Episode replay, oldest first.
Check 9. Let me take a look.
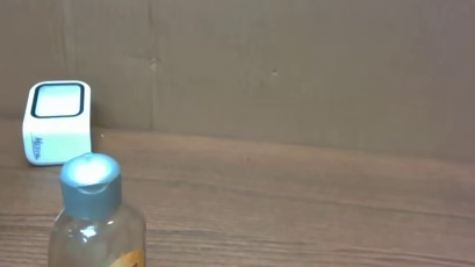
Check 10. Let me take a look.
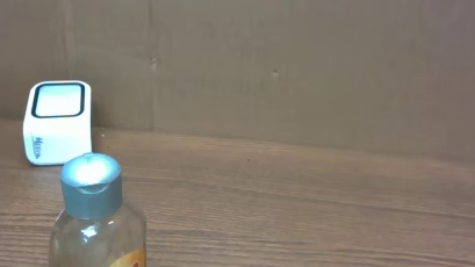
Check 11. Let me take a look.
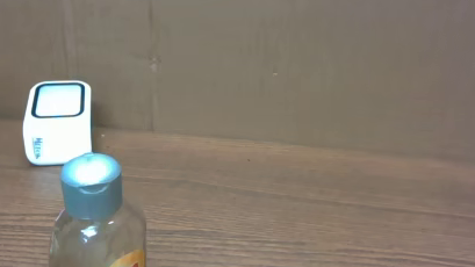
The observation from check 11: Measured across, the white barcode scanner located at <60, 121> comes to 9 centimeters.
